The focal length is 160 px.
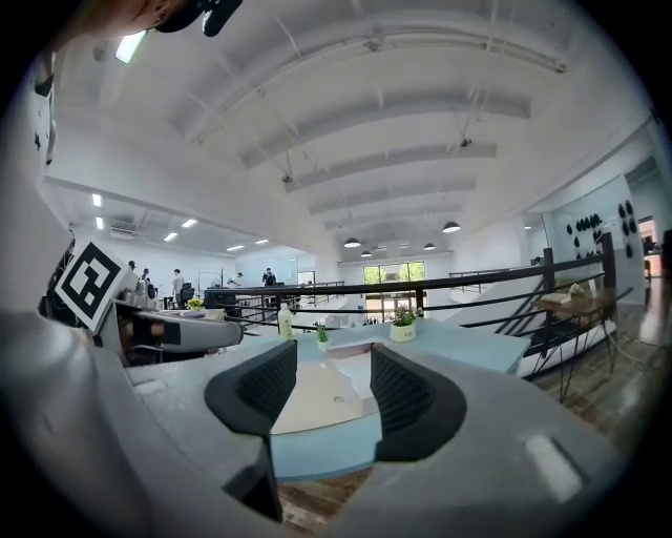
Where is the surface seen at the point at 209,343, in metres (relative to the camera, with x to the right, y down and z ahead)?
(-0.121, 0.076, 0.124)

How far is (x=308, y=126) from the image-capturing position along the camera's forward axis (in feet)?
7.372

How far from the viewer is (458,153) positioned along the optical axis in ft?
8.497

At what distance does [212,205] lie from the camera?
2375 mm

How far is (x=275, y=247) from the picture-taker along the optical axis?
5.773 m

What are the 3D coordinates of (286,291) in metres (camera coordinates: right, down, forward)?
(-0.498, 0.275, 1.643)

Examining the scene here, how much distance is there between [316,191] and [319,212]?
0.947 m

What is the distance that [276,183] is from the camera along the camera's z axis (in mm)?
3858

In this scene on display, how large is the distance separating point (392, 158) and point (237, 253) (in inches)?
243.17

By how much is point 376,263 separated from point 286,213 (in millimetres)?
4246

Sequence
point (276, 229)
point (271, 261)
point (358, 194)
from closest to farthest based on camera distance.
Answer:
point (276, 229) < point (358, 194) < point (271, 261)

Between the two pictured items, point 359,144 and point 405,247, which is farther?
point 405,247

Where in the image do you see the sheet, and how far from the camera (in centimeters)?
(352, 371), 48.3 centimeters

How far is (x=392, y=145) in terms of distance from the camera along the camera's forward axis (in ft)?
9.193

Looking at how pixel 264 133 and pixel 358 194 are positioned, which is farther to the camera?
pixel 358 194

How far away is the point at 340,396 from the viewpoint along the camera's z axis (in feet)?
1.181

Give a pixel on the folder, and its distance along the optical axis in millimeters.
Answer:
(315,407), 324 millimeters

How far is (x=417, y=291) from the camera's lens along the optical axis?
1.233 meters

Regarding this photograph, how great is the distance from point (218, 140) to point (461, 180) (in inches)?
238.35
